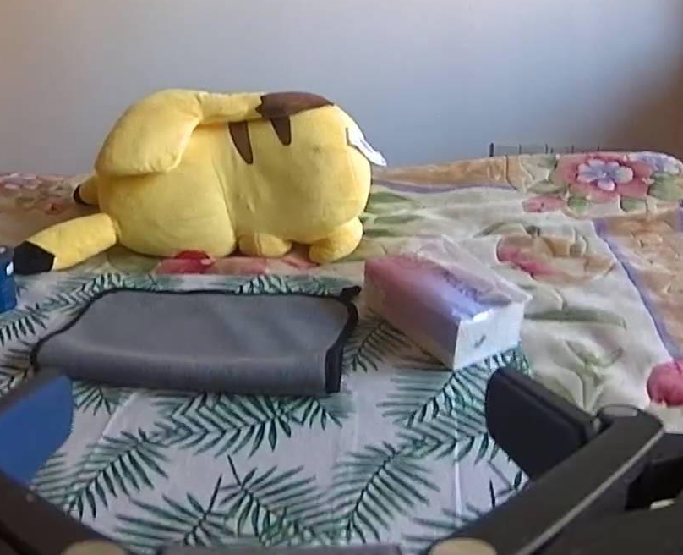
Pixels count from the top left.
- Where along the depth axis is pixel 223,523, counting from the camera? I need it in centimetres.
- 40.0 cm
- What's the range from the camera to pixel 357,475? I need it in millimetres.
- 446 mm
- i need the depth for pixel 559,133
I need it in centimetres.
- 175.4 cm
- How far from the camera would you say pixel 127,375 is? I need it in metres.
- 0.537 m
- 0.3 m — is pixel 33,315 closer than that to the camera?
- no
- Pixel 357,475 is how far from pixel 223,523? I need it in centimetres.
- 10.5 cm
